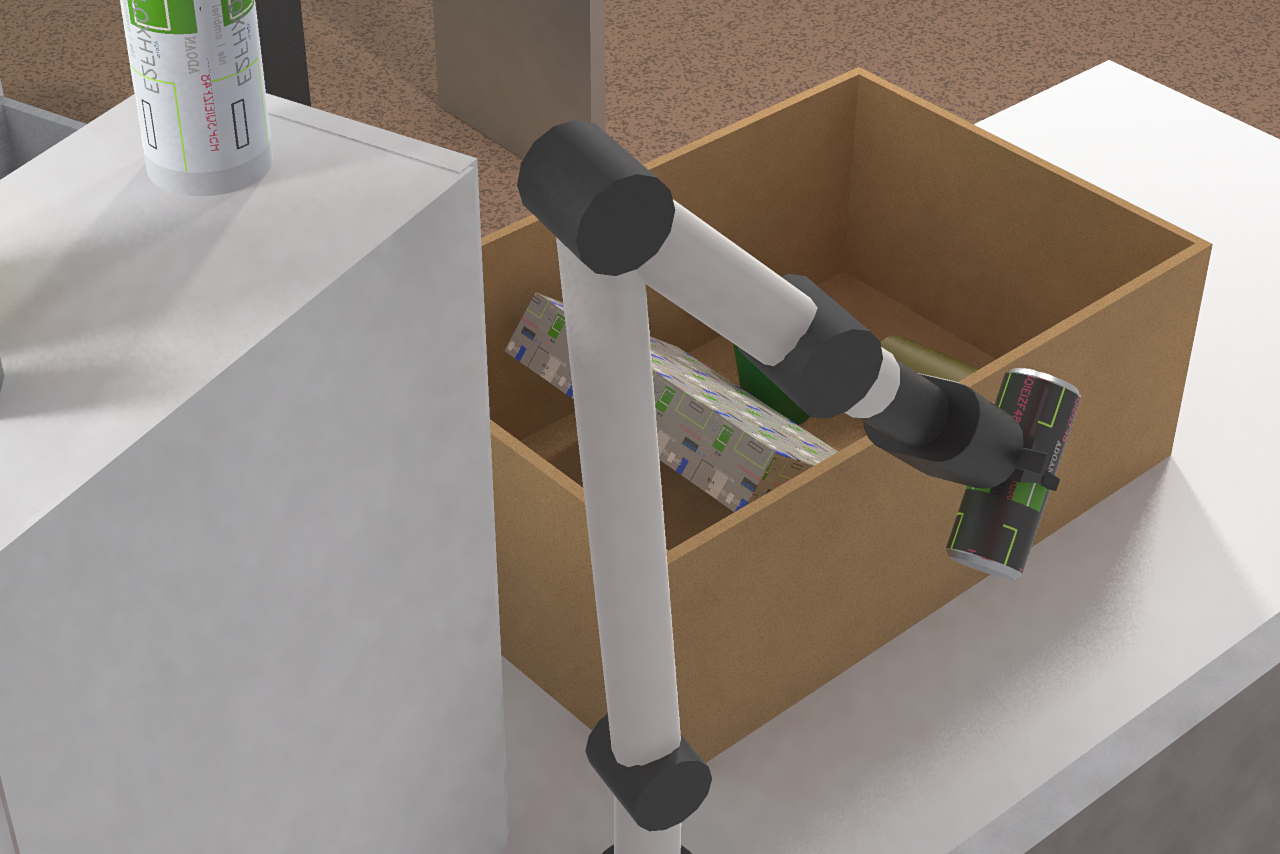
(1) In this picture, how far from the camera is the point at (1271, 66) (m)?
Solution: Maybe 4.33 m.
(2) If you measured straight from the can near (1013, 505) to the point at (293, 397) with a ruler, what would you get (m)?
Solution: About 0.52 m, straight-line.
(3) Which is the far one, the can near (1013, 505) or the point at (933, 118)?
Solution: The farther one is the point at (933, 118).
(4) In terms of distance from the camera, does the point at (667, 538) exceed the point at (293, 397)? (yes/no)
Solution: Yes.
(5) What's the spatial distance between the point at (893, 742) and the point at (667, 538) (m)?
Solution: About 0.28 m.
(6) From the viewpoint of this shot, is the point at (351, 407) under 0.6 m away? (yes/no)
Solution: No.
